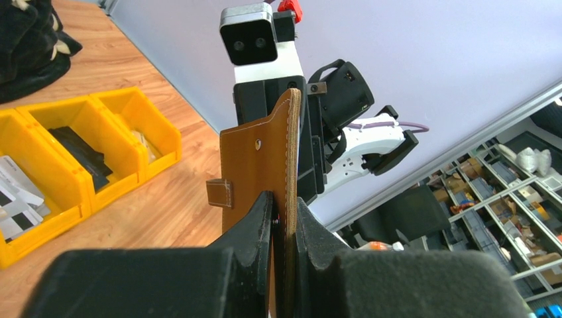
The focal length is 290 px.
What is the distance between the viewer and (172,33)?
87.8cm

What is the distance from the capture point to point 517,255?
383.6 cm

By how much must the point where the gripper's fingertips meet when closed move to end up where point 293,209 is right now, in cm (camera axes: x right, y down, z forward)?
(0.4, 0.1, -3.5)

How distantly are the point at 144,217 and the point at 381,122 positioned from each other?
1.531 ft

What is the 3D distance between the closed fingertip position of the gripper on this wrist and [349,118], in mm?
193

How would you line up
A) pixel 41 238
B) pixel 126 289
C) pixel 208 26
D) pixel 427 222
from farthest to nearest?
pixel 427 222 > pixel 208 26 > pixel 41 238 > pixel 126 289

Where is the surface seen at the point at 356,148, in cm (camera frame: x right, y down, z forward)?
(10.7, -2.1, 43.1)

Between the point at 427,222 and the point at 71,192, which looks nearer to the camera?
the point at 71,192

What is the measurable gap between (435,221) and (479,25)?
80.91 inches

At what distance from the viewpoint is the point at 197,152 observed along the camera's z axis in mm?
759

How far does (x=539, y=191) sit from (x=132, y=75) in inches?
220.24

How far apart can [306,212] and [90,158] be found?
1.757ft

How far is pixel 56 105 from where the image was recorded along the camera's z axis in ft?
1.499

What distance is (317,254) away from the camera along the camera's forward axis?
7.2cm

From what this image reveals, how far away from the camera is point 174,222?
1.898ft

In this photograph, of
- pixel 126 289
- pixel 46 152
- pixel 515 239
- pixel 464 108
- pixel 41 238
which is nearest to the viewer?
pixel 126 289

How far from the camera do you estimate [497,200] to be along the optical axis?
465.9cm

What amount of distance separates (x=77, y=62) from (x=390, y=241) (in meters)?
2.428

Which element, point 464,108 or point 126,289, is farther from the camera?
point 464,108

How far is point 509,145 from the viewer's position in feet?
17.366

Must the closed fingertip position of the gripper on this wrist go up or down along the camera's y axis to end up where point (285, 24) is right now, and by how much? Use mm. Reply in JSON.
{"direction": "up", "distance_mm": 126}

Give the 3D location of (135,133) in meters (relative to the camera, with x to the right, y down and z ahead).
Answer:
(-0.331, -0.063, 0.626)

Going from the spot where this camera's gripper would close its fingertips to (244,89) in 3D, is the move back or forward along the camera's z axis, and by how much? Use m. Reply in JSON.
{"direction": "forward", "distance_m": 0.077}

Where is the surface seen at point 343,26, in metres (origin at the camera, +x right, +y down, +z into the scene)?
(0.154, -0.364, 0.763)

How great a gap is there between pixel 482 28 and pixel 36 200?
0.967 m

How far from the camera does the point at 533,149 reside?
15.854 feet
